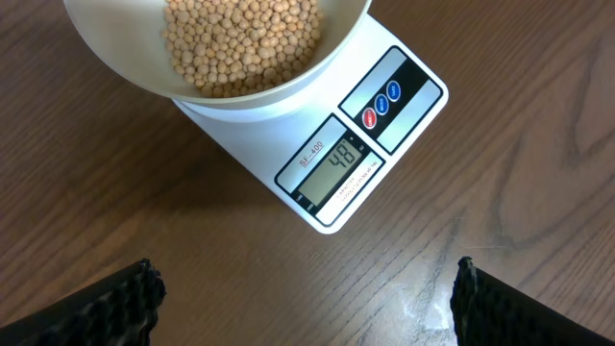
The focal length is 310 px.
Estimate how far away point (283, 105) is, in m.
0.22
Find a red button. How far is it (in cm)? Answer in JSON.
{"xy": [368, 113], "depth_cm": 24.2}
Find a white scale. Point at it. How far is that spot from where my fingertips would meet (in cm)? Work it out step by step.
Where the fingertips would meet: pixel (307, 283), depth ≈ 9.5 cm
White scale: pixel (321, 153), depth ≈ 23.7 cm
Ahead = object depth − fingertip depth = 23.7 − 9.5 = 14.2 cm
Right of the fingertips ≈ 0.9 cm
Down from the fingertips ≈ -4.9 cm
Total distance = √(ahead² + right² + down²) = √(14.2² + 0.9² + (-4.9)²) = 15.0 cm
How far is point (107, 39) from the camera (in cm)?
16.9
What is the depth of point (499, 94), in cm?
26.2
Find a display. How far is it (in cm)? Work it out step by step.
Location: (342, 159)
Opposite edges: (306, 197), (353, 147)
Span in pixels = √((353 − 306)² + (197 − 147)²) = 69 px
Real span ≈ 5.2 cm
Distance from the camera = focal length × real span / span in pixels = 310 × 5.2 / 69 = 23.4 cm
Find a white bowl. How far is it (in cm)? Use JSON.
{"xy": [120, 25], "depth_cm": 19.2}
